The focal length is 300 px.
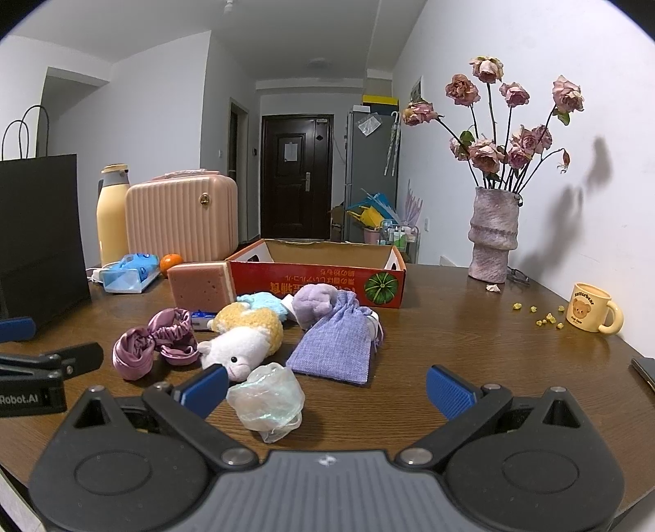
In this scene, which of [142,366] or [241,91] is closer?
[142,366]

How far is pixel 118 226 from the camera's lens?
71.0 cm

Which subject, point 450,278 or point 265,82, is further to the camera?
point 265,82

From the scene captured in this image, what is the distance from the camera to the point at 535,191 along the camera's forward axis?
74.1cm

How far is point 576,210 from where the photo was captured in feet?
1.853

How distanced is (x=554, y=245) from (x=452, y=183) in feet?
3.224

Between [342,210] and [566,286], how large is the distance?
4.185 meters

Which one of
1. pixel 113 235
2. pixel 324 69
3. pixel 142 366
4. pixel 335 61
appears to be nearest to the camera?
pixel 142 366

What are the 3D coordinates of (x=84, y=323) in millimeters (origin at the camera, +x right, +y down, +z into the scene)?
(-444, 51, 422)

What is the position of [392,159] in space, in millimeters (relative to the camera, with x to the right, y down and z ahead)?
(684, -1456, 2985)

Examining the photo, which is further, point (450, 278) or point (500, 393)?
point (450, 278)

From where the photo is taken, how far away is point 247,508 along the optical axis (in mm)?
41

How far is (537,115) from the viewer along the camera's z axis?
0.654 meters

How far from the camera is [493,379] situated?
333mm

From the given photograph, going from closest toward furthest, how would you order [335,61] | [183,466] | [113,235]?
[183,466]
[113,235]
[335,61]

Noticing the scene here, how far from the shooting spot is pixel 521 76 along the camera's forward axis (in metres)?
0.672

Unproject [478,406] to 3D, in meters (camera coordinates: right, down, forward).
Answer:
(0.042, 0.031, 0.074)

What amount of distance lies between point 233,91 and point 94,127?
180.4 centimetres

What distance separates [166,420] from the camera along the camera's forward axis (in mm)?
65

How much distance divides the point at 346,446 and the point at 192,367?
21.3 cm

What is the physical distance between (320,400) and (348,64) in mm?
4414

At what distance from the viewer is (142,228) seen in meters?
0.691

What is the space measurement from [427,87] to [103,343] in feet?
7.835
